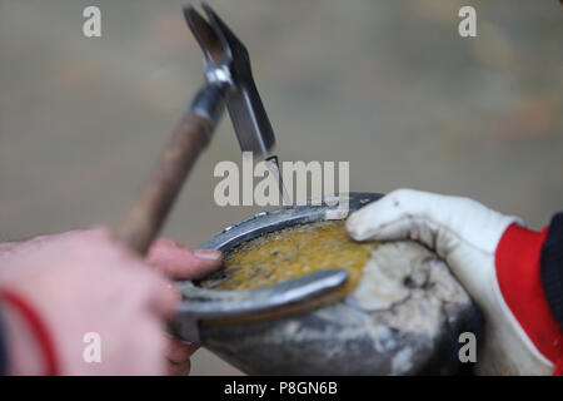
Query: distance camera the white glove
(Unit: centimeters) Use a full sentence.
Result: The distance from the camera to the white glove is 67.4 cm.
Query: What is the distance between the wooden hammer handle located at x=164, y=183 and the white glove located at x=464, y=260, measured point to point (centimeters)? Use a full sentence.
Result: The wooden hammer handle located at x=164, y=183 and the white glove located at x=464, y=260 are 22.0 cm apart.
